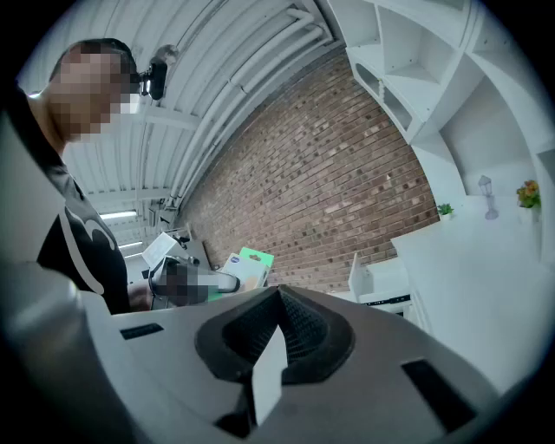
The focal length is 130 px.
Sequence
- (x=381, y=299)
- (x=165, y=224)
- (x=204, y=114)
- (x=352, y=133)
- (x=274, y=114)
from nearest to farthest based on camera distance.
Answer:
(x=381, y=299) < (x=352, y=133) < (x=274, y=114) < (x=204, y=114) < (x=165, y=224)

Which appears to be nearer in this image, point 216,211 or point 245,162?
point 245,162

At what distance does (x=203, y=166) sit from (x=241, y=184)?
1.107 metres

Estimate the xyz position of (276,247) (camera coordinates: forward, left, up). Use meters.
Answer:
(1.401, 0.020, -0.293)

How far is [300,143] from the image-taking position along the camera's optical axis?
108.7 cm

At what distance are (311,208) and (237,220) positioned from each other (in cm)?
104.9

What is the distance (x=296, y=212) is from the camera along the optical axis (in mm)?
1211

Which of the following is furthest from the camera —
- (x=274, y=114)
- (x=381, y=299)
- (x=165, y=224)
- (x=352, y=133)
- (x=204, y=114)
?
(x=165, y=224)

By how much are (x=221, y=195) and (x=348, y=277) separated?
6.259 feet

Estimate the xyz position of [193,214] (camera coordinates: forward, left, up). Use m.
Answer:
(2.644, 1.884, 0.134)

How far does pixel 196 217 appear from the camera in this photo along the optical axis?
2.568 m

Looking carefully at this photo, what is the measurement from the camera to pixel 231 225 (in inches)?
71.30

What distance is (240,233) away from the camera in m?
1.718

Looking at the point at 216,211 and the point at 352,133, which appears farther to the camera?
the point at 216,211

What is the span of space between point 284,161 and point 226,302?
130.1 cm

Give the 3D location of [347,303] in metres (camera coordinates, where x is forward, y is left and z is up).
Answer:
(0.069, -0.043, -0.052)

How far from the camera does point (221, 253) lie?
2102mm

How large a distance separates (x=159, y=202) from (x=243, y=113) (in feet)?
10.855

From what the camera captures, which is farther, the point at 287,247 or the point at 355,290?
the point at 287,247

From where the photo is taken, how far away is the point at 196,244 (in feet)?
7.664

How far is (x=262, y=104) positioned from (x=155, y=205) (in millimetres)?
3620

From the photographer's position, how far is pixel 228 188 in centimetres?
176.2

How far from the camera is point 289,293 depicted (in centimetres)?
9.1
